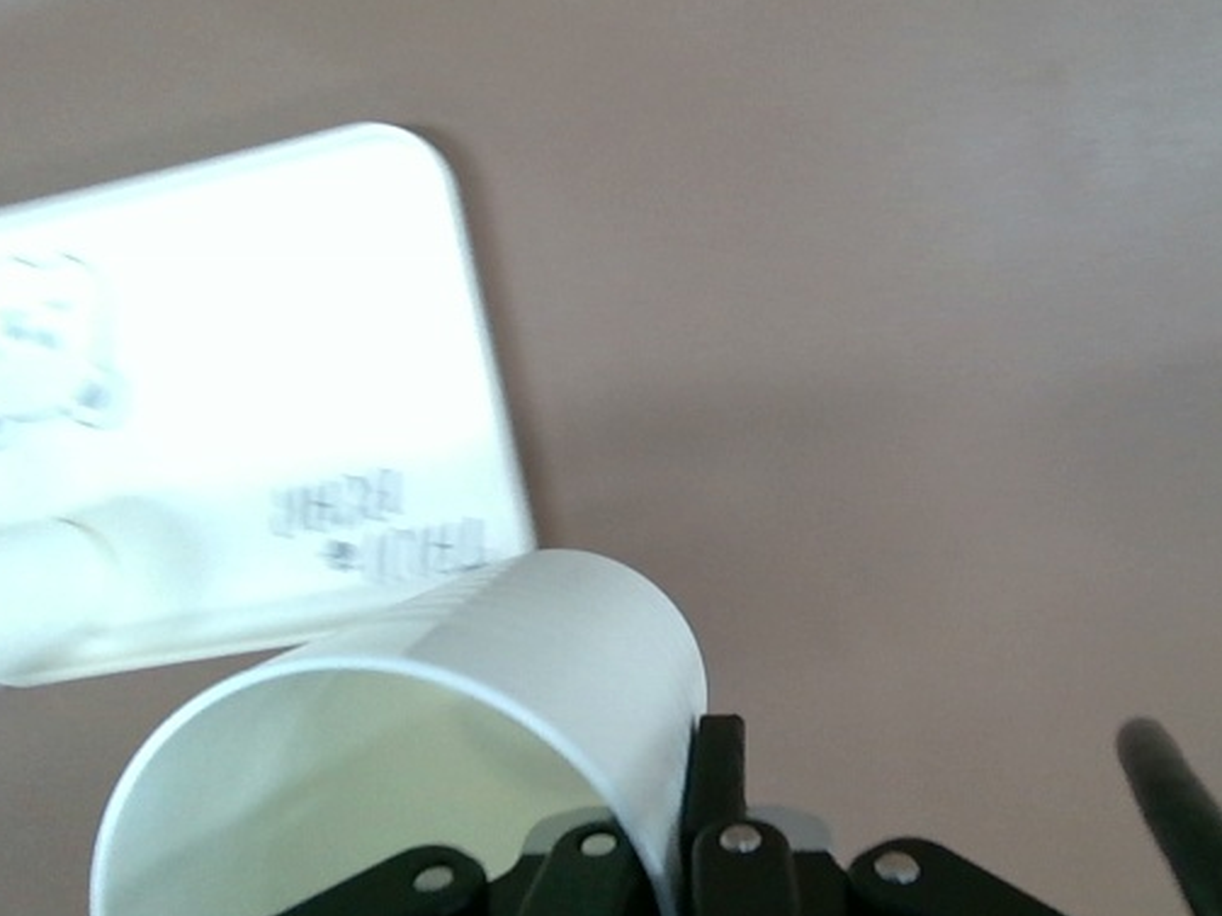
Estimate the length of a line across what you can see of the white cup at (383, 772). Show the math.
Real size ≈ 8.0 cm
Edge pixels: (122, 778), (683, 766)
Size in the image = √((683 - 122)² + (778 - 766)²) = 561 px
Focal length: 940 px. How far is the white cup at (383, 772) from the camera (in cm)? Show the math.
Distance from the camera = focal length · real size / size in the image = 940 · 8.0 / 561 = 13.4 cm
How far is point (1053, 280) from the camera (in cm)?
38.4
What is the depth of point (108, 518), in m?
0.452
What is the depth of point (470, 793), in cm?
19.2
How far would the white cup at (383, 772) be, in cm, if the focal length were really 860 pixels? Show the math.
Distance from the camera = focal length · real size / size in the image = 860 · 8.0 / 561 = 12.3 cm
